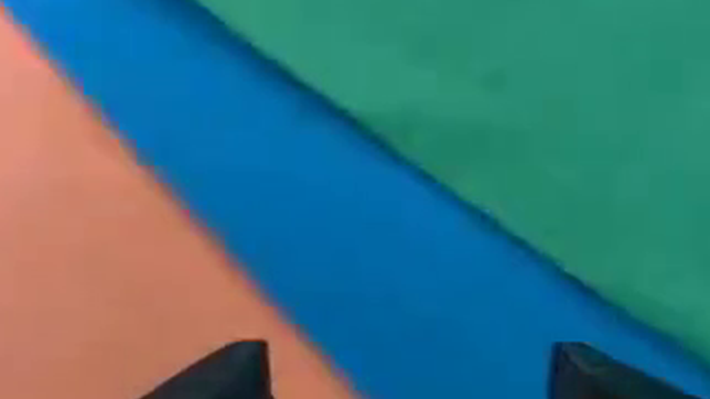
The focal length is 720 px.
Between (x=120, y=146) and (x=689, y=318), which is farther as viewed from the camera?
(x=689, y=318)

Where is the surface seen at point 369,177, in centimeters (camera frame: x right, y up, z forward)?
(0.3, 0.4, 15.0)

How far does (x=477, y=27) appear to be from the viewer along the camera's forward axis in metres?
0.163

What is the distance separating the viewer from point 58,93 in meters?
0.135

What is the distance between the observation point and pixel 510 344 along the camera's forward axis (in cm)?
15.3

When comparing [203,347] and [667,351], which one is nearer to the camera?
[203,347]

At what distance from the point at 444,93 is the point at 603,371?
0.081m

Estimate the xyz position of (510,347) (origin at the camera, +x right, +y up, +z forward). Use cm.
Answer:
(3.3, -3.2, 15.3)

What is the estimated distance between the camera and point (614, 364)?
9.4 cm

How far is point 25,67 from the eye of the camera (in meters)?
0.134

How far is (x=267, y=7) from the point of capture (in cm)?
14.9

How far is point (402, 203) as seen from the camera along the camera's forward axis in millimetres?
152

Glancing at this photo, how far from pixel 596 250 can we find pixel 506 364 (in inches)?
1.33

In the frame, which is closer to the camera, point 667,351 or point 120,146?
point 120,146

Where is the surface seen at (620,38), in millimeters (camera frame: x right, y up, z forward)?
(63, 38, 174)

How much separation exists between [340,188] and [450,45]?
0.135ft

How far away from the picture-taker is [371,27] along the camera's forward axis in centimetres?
15.5

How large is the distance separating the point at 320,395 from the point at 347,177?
0.045 meters

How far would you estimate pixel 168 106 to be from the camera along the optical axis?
14.1cm
